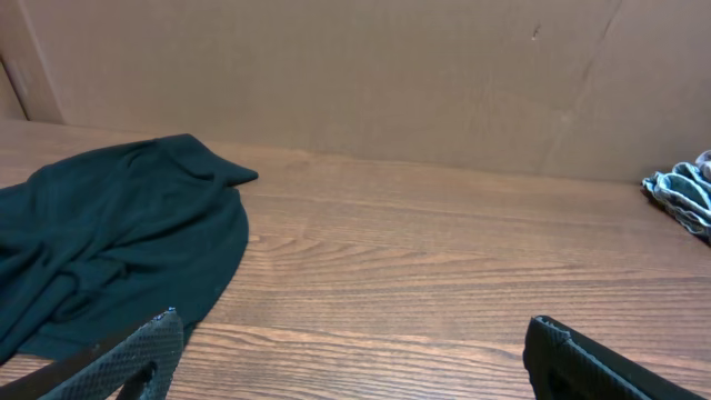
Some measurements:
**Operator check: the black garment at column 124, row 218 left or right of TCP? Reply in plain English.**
Relative to the gripper, the black garment at column 124, row 218 is on the left.

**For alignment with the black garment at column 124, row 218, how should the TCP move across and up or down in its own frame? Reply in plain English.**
To center the black garment at column 124, row 218 on the tool axis, the gripper moves 24.1 cm to the left and 10.7 cm down.

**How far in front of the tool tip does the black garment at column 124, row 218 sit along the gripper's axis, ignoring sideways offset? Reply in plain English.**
The gripper's remaining advance to be level with the black garment at column 124, row 218 is 25.5 cm.

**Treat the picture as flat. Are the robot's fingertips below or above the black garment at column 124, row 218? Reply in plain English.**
In the picture, the robot's fingertips are below the black garment at column 124, row 218.

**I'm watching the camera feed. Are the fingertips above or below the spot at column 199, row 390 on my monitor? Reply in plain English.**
In the photo, the fingertips are above the spot at column 199, row 390.

